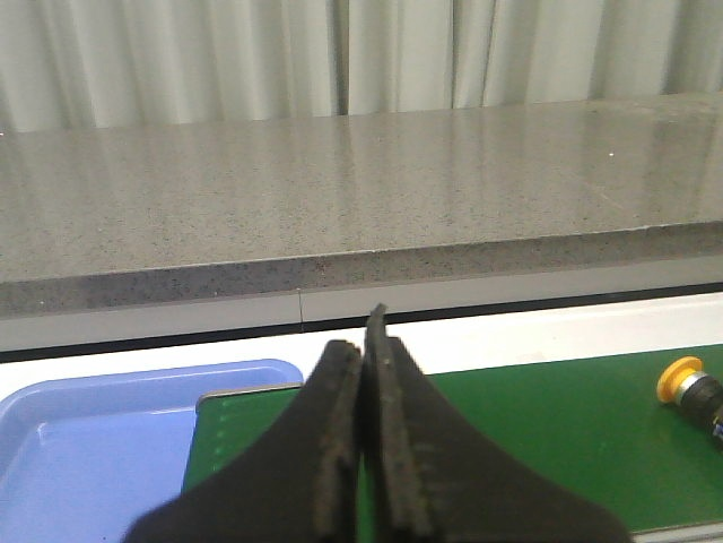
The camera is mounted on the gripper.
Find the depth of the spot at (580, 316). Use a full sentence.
Looking through the camera, the spot at (580, 316) is about 61.3cm away.
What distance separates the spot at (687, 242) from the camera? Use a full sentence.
From where the picture was taken, the spot at (687, 242) is about 60.5cm away.
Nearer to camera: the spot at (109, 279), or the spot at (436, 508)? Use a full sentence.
Between the spot at (109, 279) and the spot at (436, 508), the one that comes first in depth is the spot at (436, 508).
